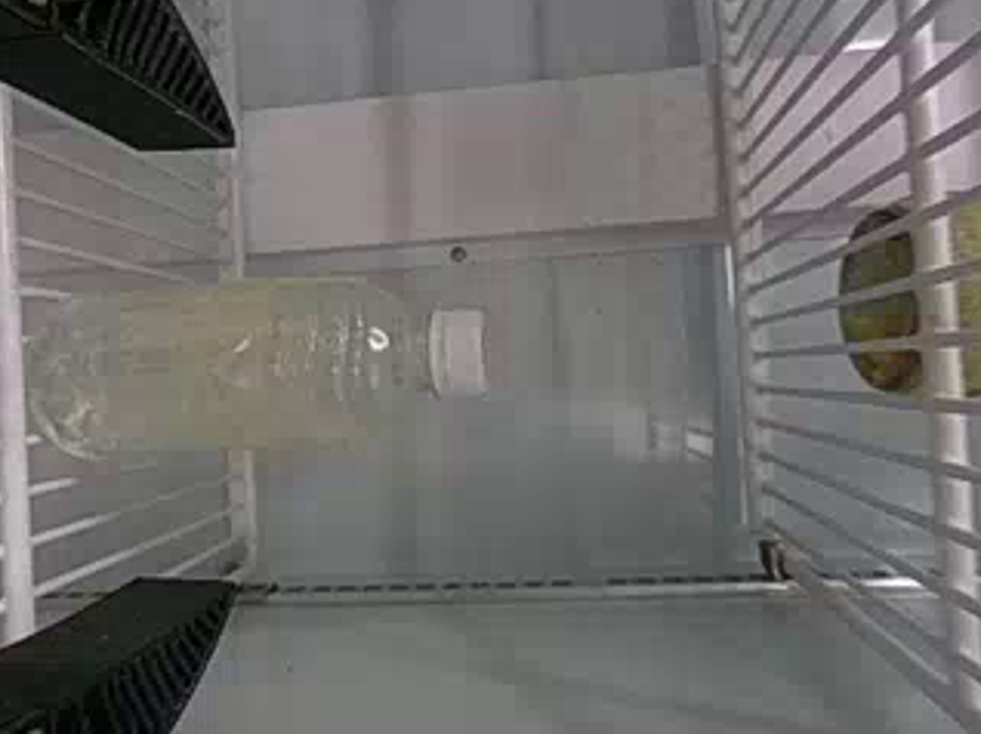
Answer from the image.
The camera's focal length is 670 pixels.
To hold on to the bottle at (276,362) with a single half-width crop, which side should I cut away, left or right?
right
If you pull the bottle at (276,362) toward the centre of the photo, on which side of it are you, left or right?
right
